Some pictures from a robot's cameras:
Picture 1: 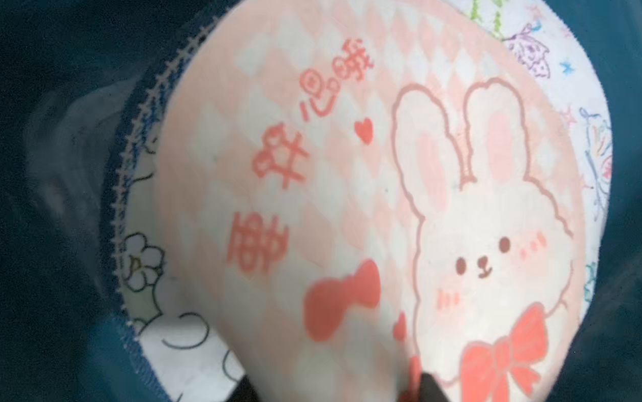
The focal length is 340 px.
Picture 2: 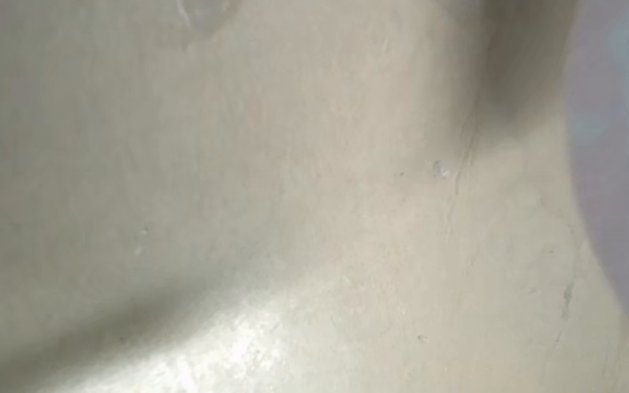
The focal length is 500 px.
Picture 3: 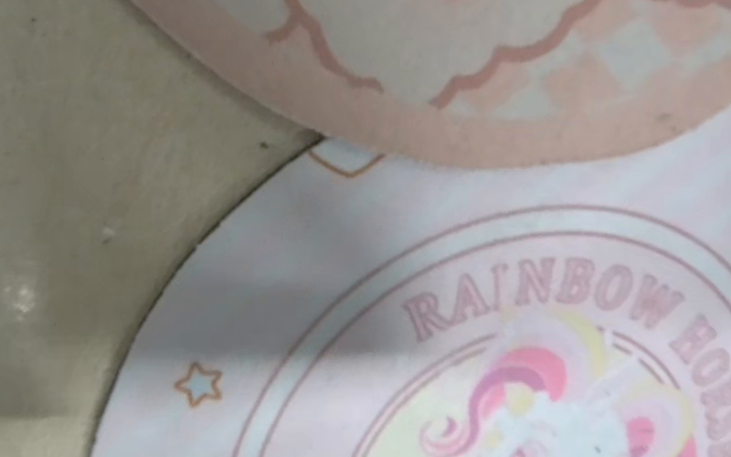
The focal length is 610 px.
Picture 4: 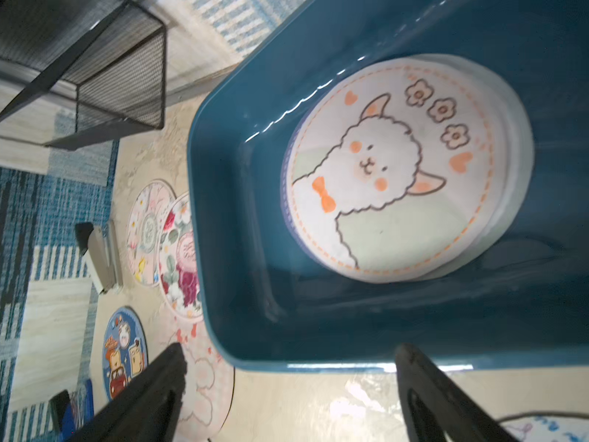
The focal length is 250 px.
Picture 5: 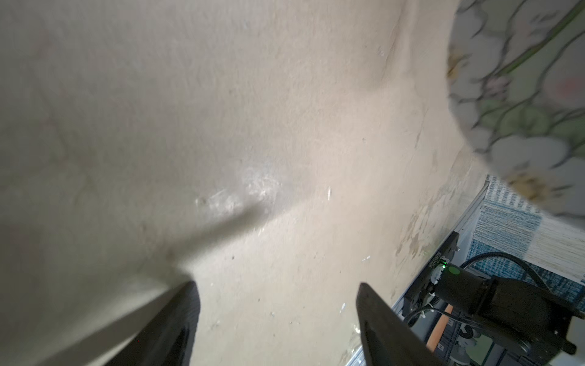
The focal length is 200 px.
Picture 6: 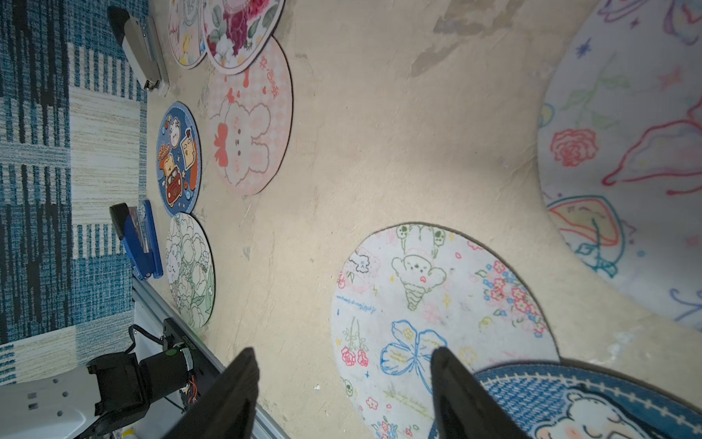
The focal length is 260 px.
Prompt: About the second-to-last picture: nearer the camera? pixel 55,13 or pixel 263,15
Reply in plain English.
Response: Measured from the camera, the closer of pixel 55,13 and pixel 263,15 is pixel 55,13.

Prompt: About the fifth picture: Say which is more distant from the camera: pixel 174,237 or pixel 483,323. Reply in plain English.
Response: Measured from the camera, the farther of pixel 174,237 and pixel 483,323 is pixel 483,323.

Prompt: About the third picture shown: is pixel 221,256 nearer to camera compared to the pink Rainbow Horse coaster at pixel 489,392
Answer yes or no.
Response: yes

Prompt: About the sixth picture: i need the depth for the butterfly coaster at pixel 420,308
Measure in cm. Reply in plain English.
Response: The z-distance from the camera to the butterfly coaster at pixel 420,308 is 20.3 cm.

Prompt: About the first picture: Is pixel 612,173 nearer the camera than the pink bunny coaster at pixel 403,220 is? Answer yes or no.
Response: no

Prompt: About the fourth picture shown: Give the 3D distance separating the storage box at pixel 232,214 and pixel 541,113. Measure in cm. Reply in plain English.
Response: Measured point to point, the storage box at pixel 232,214 and pixel 541,113 are 27.6 cm apart.

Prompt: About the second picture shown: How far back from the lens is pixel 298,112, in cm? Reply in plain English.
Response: Looking through the camera, pixel 298,112 is about 12.4 cm away.

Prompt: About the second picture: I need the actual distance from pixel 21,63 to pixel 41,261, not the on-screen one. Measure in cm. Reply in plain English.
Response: The estimated distance from pixel 41,261 to pixel 21,63 is 3.4 cm.

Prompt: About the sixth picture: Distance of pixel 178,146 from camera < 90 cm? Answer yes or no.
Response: yes

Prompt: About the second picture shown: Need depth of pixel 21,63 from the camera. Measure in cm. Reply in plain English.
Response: Relative to the camera, pixel 21,63 sits at a depth of 9.0 cm.

